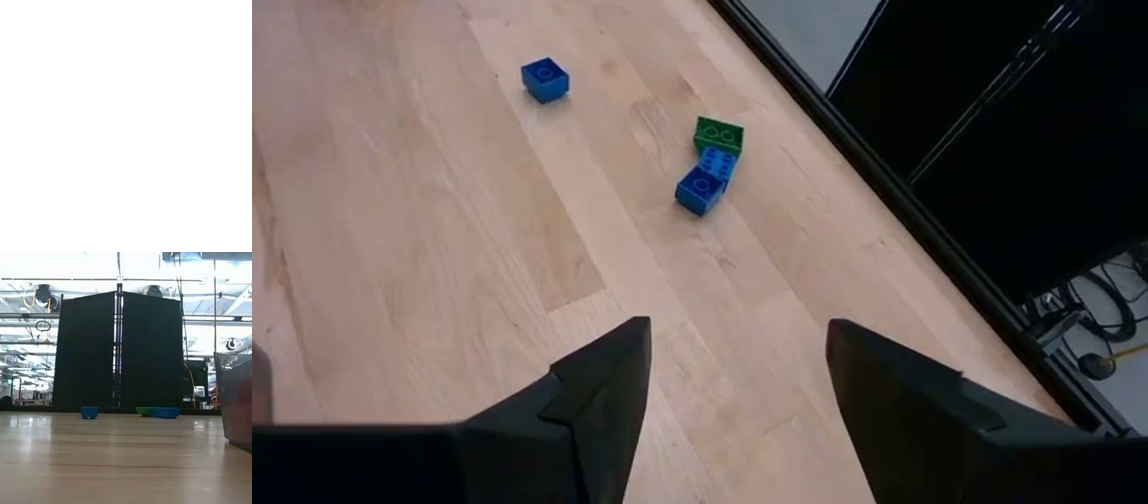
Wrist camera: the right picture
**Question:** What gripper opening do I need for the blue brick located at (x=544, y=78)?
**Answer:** Roughly 4.1 centimetres

